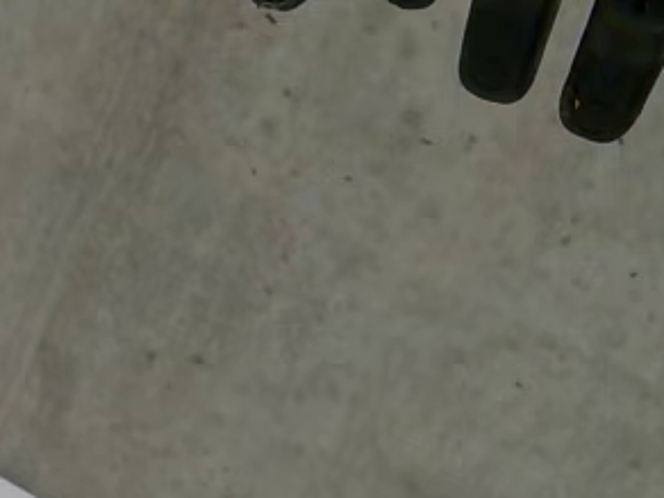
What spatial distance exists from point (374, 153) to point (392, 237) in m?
0.06

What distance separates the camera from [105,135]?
69.7 cm

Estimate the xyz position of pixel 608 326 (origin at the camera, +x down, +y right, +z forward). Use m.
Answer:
(0.055, 0.191, 0.648)

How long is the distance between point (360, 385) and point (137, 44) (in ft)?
1.02

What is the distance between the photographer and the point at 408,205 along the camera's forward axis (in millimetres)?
666

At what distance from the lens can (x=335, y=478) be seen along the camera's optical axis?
0.68 m

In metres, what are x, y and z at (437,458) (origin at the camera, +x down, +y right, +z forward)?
(0.156, 0.078, 0.668)

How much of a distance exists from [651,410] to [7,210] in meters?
0.51

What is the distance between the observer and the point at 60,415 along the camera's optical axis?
2.323 feet

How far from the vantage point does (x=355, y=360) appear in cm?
67.5

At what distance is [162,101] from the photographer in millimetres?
691

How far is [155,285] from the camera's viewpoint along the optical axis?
695 millimetres

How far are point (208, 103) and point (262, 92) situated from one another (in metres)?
0.04

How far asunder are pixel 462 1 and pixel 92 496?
475mm

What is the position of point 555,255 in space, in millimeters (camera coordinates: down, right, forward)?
(6, 155, 651)

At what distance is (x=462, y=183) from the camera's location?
2.166ft

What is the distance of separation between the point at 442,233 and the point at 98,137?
0.902 feet

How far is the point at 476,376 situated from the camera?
66.3 centimetres
